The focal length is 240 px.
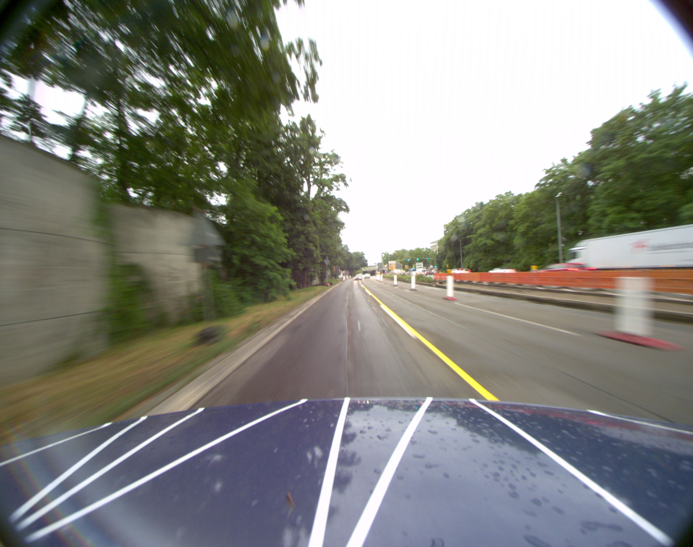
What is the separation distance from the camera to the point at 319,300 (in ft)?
51.6

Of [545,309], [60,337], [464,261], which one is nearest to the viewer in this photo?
[60,337]

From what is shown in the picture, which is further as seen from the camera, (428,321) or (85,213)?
(428,321)

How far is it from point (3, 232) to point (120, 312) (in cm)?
256

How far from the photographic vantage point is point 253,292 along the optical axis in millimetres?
13134

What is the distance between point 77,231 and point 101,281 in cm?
116

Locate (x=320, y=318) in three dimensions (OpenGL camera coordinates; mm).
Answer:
(-1049, -1627, -9446)

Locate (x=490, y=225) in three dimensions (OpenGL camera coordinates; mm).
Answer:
(27105, 9540, -46154)

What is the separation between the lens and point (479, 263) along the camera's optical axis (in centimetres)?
5609

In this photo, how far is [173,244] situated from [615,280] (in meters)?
19.8

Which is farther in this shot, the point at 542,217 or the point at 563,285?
the point at 542,217

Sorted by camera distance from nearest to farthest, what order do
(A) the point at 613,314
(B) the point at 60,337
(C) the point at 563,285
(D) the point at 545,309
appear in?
(B) the point at 60,337 → (A) the point at 613,314 → (D) the point at 545,309 → (C) the point at 563,285

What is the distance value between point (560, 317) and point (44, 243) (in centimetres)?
1270

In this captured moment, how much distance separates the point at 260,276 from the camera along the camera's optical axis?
13993 millimetres

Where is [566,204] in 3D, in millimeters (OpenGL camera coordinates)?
(27163, 8915, -30276)

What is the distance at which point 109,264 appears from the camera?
5.76m

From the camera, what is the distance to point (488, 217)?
4665 centimetres

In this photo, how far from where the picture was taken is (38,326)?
4121mm

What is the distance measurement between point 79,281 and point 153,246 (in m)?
3.14

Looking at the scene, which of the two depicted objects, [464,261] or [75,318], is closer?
[75,318]

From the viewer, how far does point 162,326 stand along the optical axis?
7636mm

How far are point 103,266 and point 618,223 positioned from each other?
36.3m

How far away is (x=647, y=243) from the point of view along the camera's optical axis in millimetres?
16933
